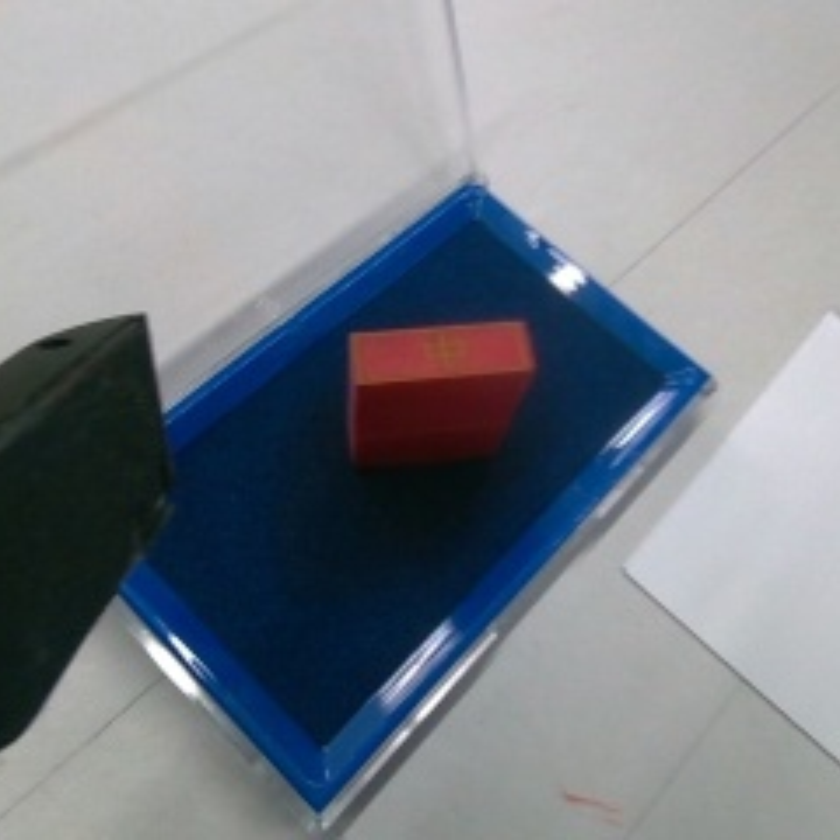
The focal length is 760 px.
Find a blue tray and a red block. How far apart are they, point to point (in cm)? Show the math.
Blue tray: at (323, 586), depth ≈ 15.8 cm
Red block: at (439, 376), depth ≈ 13.8 cm
Difference in the image plane ≈ 4.9 cm
Depth difference = 15.8 − 13.8 = 2.0 cm
Distance = √(difference in the image plane² + depth difference²) = √(4.9² + 2.0²) = 5.3 cm
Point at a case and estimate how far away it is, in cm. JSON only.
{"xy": [22, 169], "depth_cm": 20.6}
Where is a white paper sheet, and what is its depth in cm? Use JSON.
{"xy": [771, 561], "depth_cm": 18.9}
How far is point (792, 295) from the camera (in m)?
0.227
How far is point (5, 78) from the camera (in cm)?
21.8
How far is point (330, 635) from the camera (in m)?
0.154
